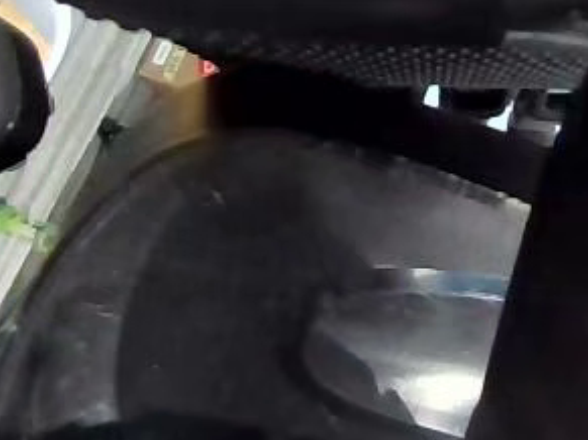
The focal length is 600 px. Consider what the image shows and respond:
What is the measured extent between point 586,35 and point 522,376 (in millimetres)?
37

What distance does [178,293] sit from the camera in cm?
10.9

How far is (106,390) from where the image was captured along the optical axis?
11.5 cm

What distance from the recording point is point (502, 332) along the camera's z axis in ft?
0.227

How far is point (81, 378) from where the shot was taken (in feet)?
0.375

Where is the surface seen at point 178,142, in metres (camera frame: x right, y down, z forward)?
(-0.017, -0.012, 0.101)

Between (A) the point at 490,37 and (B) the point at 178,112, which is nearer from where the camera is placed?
(A) the point at 490,37

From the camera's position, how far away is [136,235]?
0.354 feet

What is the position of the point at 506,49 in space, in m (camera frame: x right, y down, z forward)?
(0.021, -0.017, 0.059)

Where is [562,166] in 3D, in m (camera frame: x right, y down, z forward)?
(0.027, -0.005, 0.058)

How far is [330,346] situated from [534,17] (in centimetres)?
6.5

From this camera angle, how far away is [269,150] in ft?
0.325

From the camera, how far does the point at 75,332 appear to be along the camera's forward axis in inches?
4.45

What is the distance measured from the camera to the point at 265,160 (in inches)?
3.91

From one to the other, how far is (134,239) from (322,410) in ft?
0.140

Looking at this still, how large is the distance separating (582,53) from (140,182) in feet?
0.235

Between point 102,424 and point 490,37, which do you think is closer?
point 490,37

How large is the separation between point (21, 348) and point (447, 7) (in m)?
0.093

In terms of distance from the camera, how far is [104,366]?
0.114 meters

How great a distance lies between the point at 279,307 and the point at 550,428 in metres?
0.052
